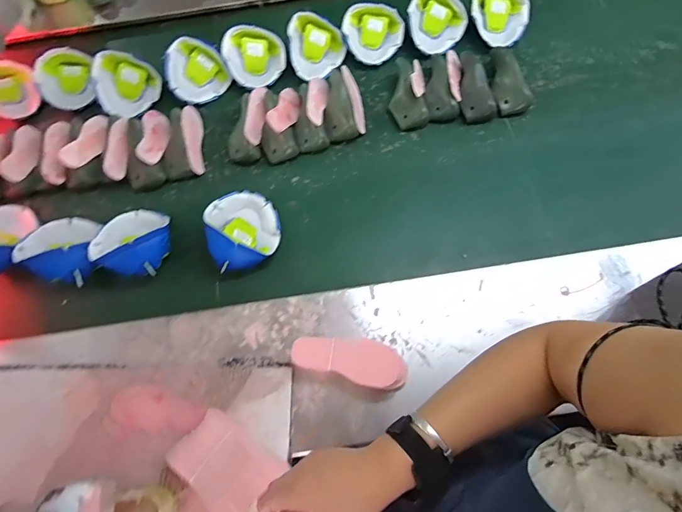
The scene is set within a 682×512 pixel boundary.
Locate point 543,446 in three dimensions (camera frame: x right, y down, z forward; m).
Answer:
(0.162, 0.152, 0.304)

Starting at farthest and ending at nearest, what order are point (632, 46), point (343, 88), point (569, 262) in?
1. point (632, 46)
2. point (343, 88)
3. point (569, 262)

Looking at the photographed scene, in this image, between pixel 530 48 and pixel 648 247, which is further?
pixel 530 48

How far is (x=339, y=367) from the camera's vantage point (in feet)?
1.881

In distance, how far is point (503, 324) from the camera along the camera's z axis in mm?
624

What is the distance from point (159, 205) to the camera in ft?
2.501

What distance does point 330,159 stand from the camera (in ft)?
2.595

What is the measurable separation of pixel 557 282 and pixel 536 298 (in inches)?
2.04

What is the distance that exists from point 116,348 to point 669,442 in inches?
27.11

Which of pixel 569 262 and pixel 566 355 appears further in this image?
pixel 569 262

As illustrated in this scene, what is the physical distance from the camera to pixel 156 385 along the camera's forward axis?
0.602 meters

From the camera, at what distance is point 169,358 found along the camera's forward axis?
619 millimetres

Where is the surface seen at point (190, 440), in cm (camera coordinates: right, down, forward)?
(-21.0, 25.8, 53.3)

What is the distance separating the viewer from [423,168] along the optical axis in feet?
2.542

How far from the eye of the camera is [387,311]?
0.637m

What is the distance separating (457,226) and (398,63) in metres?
0.381

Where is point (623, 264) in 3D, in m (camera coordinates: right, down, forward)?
(0.486, 0.014, 0.654)

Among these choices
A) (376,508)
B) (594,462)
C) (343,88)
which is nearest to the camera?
(594,462)

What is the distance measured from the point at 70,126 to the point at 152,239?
1.284ft

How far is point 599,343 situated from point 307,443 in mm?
415

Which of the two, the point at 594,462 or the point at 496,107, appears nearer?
the point at 594,462

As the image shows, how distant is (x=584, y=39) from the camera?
86.8 cm

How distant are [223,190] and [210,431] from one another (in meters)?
0.454
